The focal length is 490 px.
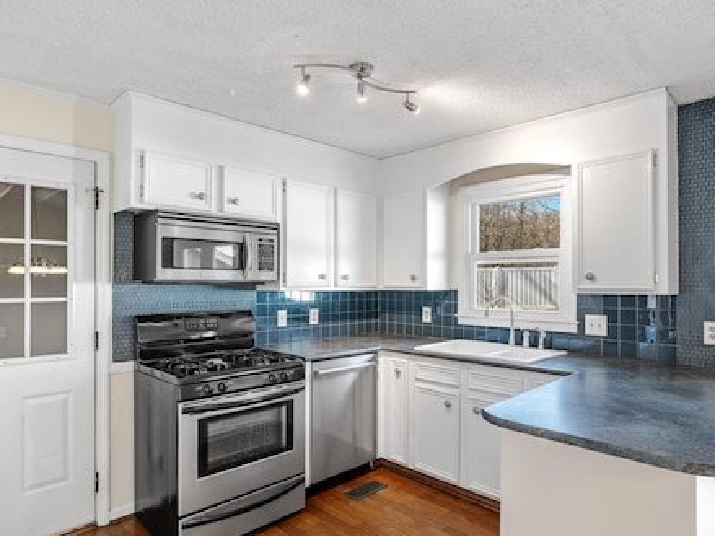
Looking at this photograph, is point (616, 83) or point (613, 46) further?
point (616, 83)

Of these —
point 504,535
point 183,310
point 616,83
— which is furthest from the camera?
point 183,310

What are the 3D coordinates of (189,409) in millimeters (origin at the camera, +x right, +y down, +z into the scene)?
(-837, 710, 2446)

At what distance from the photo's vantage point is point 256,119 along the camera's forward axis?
303cm

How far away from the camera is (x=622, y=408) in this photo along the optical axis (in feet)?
5.79

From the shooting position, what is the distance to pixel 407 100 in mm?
2554

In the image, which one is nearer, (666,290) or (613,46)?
(613,46)

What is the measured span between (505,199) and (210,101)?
209cm

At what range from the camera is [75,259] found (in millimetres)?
2712

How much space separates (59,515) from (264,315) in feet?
5.35

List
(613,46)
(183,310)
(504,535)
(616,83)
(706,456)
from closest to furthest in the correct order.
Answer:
(706,456), (504,535), (613,46), (616,83), (183,310)

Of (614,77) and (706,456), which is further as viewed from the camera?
(614,77)

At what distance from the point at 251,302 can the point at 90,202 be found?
3.92ft

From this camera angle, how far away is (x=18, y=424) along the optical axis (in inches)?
99.2

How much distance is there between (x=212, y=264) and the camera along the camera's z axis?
297cm

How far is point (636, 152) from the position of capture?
2559 mm

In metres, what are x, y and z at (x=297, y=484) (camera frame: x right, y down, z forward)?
(-0.35, 1.28, 2.86)

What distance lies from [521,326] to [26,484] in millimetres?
3039

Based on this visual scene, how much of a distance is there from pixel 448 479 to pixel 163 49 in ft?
9.34

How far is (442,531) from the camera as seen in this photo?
262 centimetres

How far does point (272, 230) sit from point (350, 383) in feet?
3.80

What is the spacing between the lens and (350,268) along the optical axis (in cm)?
375

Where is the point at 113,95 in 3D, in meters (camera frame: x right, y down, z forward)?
(-1.31, -0.93, 2.67)
